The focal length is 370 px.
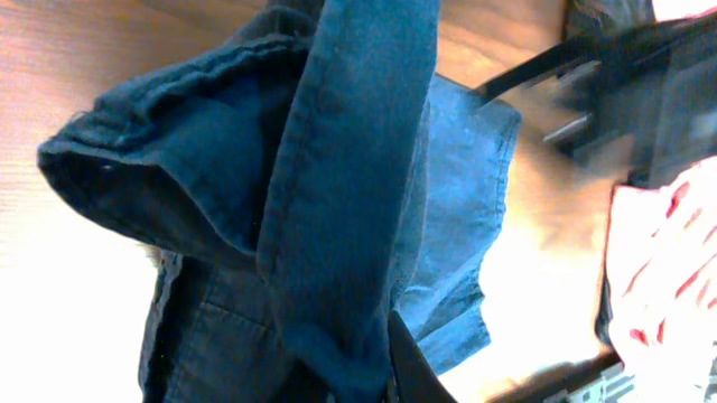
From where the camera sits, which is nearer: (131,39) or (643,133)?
(643,133)

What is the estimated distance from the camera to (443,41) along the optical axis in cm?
32.8

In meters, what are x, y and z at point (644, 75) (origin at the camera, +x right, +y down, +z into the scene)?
(0.110, -0.049, 0.139)

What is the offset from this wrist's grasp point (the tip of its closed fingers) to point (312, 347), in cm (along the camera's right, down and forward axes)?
(-0.9, -0.5, -2.4)

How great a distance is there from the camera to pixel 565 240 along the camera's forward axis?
45.6cm

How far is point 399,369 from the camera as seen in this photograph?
65 millimetres

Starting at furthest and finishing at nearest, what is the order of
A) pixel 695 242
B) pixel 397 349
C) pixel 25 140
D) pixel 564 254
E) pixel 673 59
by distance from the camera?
pixel 695 242 → pixel 564 254 → pixel 25 140 → pixel 673 59 → pixel 397 349

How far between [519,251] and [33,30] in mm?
448

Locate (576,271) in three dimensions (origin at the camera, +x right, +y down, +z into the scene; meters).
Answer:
(0.283, 0.091, 0.475)

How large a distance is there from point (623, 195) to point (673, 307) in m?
0.232

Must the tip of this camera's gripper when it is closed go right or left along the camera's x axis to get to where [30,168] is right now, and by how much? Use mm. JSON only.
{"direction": "left", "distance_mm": 187}

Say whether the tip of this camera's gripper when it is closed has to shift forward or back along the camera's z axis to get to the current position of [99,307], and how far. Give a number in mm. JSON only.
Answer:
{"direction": "forward", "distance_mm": 134}

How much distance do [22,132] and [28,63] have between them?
38 millimetres

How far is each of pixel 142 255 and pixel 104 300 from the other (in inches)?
1.39

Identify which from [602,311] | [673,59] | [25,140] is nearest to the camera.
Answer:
[673,59]

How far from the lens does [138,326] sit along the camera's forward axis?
9.49 inches

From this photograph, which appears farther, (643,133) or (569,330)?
(569,330)

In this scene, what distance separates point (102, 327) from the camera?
0.232m

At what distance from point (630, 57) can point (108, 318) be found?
313 mm

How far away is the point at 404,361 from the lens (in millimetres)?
68

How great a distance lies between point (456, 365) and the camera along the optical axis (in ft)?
1.236

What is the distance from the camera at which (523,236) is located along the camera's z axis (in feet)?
1.365

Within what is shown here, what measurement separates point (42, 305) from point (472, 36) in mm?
390

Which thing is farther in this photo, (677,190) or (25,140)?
(677,190)

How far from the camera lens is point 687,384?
61.6 cm

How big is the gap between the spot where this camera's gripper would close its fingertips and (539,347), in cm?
45.3

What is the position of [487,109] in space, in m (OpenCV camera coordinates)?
(0.115, -0.085, 0.330)
